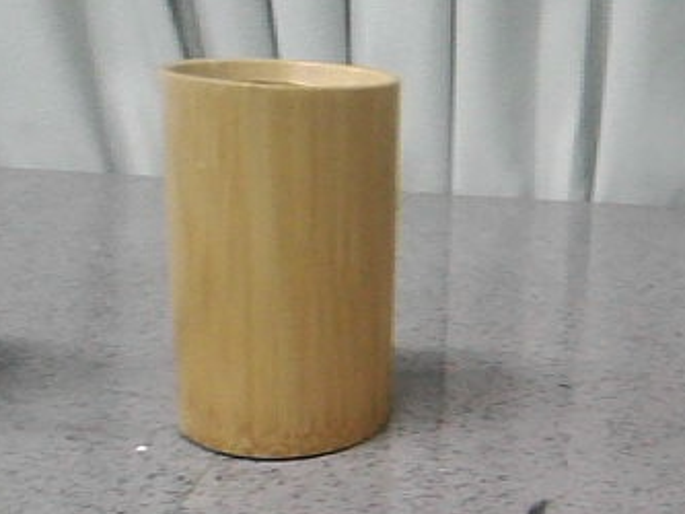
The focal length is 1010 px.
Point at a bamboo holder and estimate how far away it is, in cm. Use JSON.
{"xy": [280, 144], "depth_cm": 32.1}
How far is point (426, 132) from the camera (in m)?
0.758
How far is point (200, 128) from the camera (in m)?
0.321
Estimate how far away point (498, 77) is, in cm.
74.0
